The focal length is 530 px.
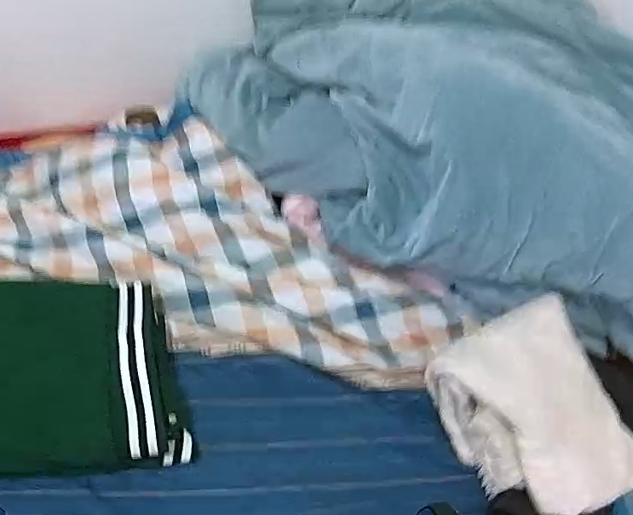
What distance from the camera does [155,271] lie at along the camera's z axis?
87.6 cm

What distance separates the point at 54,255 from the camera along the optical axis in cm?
85.0

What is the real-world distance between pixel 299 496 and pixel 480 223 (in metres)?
0.530

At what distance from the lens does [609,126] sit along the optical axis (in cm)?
90.1

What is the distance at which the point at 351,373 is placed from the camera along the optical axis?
2.987 ft

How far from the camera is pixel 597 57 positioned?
3.419 feet

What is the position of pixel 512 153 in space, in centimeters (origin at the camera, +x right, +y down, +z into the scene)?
(33.6, -18.4, 84.5)

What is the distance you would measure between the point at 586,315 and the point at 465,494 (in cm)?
47.3

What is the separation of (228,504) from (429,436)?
37.5cm

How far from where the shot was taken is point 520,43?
102.9 cm

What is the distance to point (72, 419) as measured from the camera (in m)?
0.666

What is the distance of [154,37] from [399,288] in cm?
75.7

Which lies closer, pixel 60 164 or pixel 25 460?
pixel 25 460

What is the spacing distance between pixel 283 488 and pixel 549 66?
96.3cm

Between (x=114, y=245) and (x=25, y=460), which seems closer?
(x=25, y=460)

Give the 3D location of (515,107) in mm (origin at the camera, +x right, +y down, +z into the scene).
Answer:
(356, -271, 859)

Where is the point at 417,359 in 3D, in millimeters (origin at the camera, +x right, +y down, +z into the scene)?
(193, 185, 974)

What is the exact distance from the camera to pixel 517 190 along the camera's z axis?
2.784 ft

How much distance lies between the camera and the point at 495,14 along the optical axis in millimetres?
1116

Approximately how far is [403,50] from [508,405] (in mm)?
649
